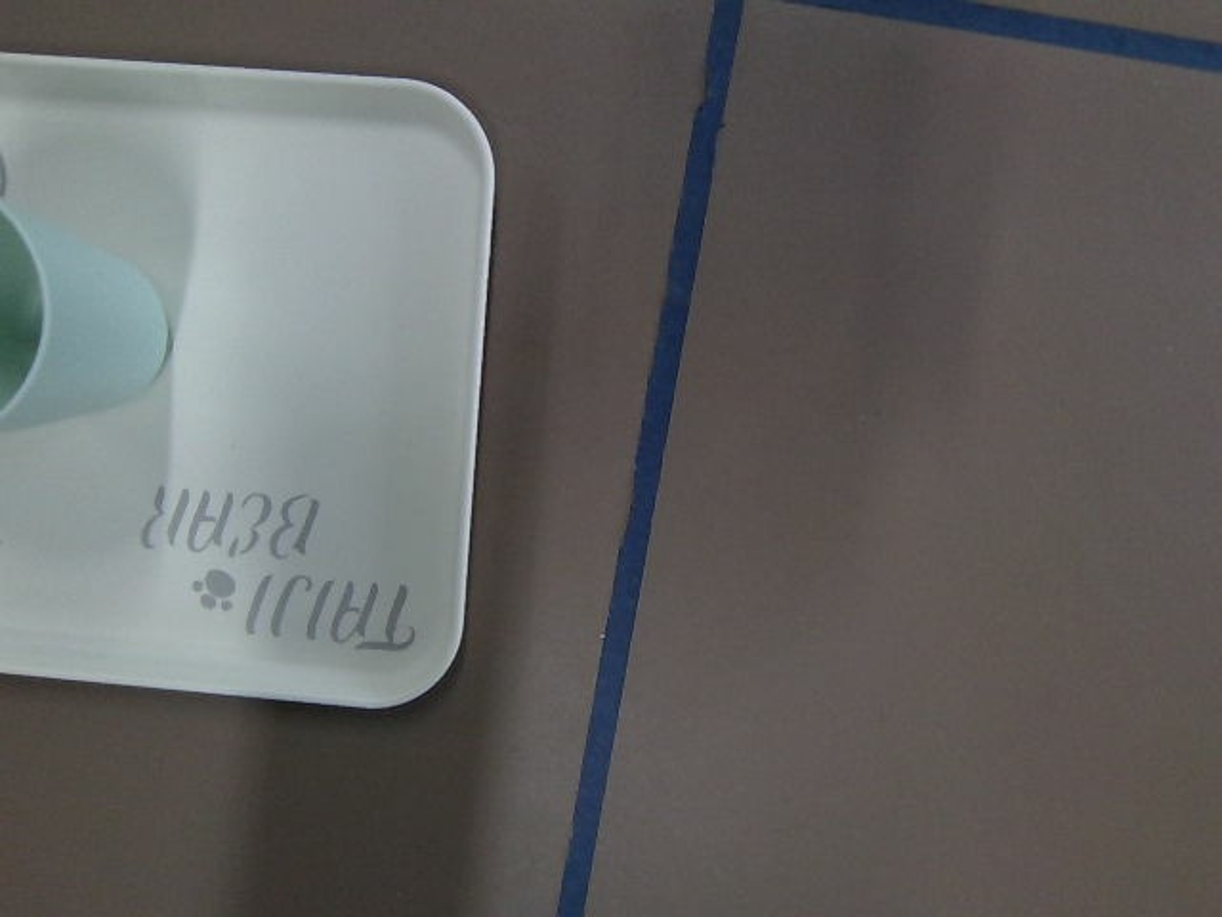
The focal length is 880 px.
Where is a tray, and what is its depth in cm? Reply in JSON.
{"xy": [249, 530], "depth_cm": 32.8}
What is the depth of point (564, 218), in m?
0.318
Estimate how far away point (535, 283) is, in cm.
31.9
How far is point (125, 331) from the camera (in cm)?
30.2
